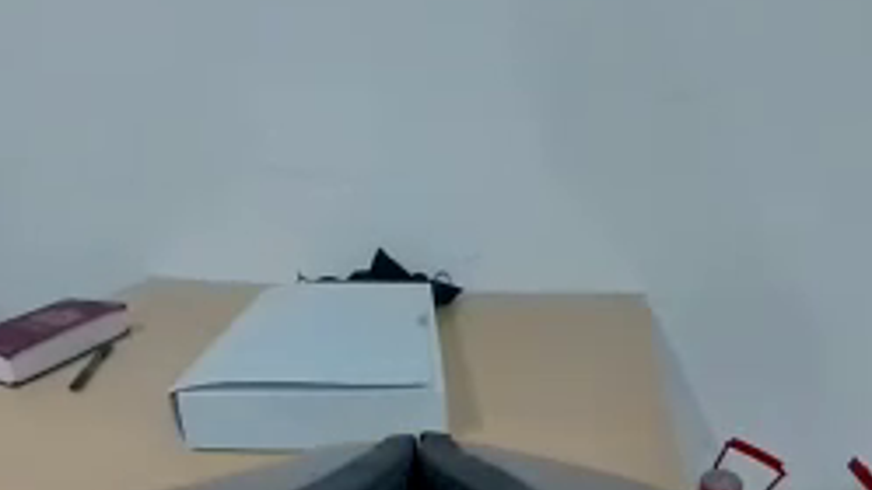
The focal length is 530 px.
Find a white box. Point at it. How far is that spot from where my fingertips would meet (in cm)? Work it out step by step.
Where the fingertips would meet: pixel (391, 426), depth ≈ 10.7 cm
White box: pixel (323, 365), depth ≈ 45.7 cm
Ahead = object depth - fingertip depth = 45.7 - 10.7 = 35.0 cm
Right of the fingertips ≈ -8.3 cm
Down from the fingertips ≈ 11.6 cm
Distance = √(ahead² + right² + down²) = √(35.0² + (-8.3)² + 11.6²) = 37.8 cm
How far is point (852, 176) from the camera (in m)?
0.66
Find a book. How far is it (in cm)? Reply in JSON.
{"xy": [12, 351], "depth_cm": 54.7}
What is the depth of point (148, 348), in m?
0.67
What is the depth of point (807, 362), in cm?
70.5
